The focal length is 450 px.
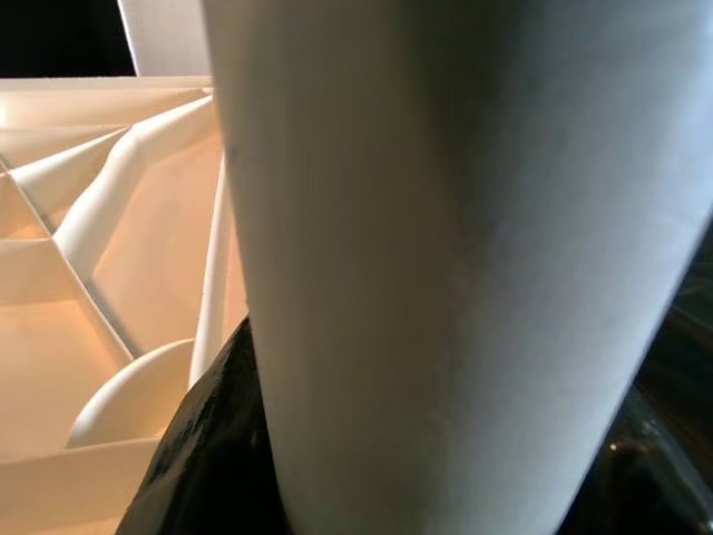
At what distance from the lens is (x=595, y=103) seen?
4.4 cm

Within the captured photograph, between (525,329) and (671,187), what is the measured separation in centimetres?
2.3

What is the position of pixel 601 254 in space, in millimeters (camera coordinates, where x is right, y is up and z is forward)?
(28, 1, 50)

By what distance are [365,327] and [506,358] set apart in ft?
0.055

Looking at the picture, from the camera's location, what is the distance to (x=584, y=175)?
4.7 centimetres

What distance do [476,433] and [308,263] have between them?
2.9 cm

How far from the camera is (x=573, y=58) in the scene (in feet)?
0.140

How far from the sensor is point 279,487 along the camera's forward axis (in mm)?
62

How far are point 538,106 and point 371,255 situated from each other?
0.90 inches

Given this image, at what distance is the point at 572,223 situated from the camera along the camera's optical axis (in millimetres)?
48

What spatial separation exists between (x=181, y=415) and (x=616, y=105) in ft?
0.222

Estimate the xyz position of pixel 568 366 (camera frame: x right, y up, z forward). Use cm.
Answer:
(2.6, -1.3, 5.5)

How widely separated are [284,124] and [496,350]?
3.5cm

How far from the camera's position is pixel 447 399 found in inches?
2.11

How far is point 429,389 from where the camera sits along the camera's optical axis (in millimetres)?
53

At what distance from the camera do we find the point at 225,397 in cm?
6.2

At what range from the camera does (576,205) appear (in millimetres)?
48

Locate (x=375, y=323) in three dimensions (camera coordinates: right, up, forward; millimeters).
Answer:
(2, -7, 53)
